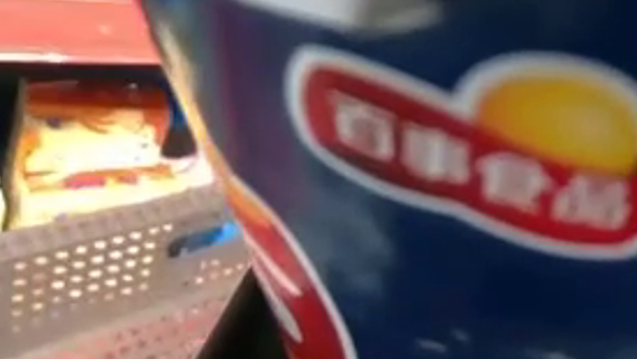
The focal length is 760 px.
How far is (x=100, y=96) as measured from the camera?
2.543ft

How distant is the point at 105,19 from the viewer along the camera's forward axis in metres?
0.50

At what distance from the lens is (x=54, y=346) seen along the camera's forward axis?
474mm

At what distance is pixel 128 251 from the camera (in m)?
0.47

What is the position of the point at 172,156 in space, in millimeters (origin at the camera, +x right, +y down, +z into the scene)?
(-136, -23, 775)

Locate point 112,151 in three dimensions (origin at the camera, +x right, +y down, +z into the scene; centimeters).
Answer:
(-18.4, -2.6, 74.7)

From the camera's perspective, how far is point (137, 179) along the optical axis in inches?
29.38

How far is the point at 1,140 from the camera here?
2.614 feet

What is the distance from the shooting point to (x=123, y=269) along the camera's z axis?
47.8cm

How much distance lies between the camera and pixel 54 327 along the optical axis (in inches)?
18.41

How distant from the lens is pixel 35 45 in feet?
1.59
